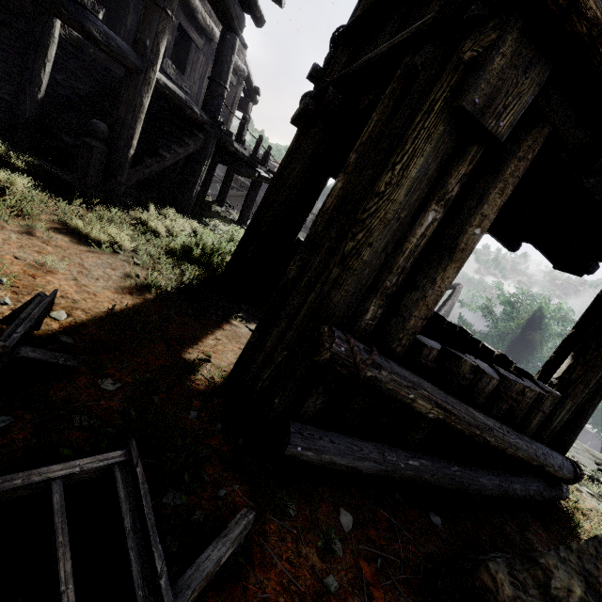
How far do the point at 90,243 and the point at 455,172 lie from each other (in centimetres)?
402

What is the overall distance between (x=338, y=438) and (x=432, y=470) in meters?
0.90

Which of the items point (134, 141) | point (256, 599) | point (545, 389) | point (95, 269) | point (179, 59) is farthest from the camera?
point (179, 59)

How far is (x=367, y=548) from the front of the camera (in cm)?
177

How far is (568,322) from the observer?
28953 mm

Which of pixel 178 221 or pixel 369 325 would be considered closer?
pixel 369 325

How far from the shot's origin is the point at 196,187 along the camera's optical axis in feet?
25.2

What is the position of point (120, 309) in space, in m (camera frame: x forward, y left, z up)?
(2.75, 1.65, -0.08)

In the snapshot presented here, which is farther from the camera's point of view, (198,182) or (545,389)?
(198,182)

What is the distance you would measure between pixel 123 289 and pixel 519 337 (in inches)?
1376

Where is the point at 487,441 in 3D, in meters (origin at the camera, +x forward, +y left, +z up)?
(2.38, -1.48, -1.11)

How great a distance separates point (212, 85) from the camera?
691cm

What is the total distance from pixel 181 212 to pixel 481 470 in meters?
7.82

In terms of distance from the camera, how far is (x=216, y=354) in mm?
2867

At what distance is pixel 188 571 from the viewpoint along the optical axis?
1065 millimetres

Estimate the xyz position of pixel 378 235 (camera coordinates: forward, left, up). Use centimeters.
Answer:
(178, -46, 39)

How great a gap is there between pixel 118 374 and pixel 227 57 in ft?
25.2

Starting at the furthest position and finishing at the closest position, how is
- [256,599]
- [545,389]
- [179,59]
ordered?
1. [179,59]
2. [545,389]
3. [256,599]

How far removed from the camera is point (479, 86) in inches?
57.1

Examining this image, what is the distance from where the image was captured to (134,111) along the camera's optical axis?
5086 millimetres

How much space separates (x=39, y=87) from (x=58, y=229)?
160 inches

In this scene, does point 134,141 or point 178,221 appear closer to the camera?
point 134,141

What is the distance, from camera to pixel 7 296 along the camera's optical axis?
2201mm
